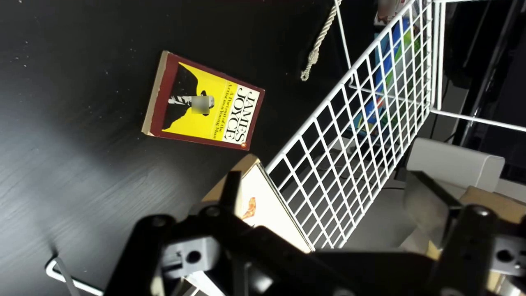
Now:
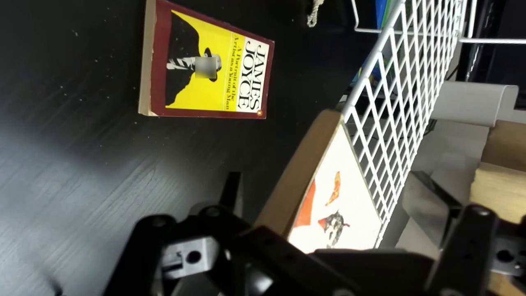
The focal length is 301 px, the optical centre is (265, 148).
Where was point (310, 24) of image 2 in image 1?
[303, 78]
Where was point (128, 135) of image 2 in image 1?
[130, 147]
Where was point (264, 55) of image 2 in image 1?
[254, 99]
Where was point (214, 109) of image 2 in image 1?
[203, 137]
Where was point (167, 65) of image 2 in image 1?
[169, 100]
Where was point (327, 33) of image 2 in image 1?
[320, 86]
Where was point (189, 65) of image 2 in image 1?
[186, 102]
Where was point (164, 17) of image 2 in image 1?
[172, 67]
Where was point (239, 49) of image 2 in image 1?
[232, 93]
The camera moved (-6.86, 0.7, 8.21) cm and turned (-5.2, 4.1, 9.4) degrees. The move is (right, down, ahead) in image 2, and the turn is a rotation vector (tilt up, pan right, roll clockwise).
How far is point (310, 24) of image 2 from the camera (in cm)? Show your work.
Match in image 1: (303, 78)
Lens distortion: small
Corrected for the turn = (303, 78) rotated by (5.2, -4.1, -9.4) degrees = (268, 45)
Parallax in x = 268 - 310 = -42 px
Pixels from centre = 268 - 265 = 3 px
Depth = (focal length * move right - pixels from centre * move ahead) / parallax = (301 * (-6.86) - 3 * 8.21) / (-42) = (-2064.86 - 24.63) / (-42) = -2089.49 / (-42) = 49.7 cm
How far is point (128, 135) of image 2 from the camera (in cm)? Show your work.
Match in image 1: (130, 147)
Lens distortion: small
Corrected for the turn = (130, 147) rotated by (5.2, -4.1, -9.4) degrees = (103, 144)
Parallax in x = 103 - 128 = -25 px
Pixels from centre = 103 - 265 = -162 px
Depth = (focal length * move right - pixels from centre * move ahead) / parallax = (301 * (-6.86) - (-162) * 8.21) / (-25) = (-2064.86 - (-1330.02)) / (-25) = -734.84 / (-25) = 29.4 cm
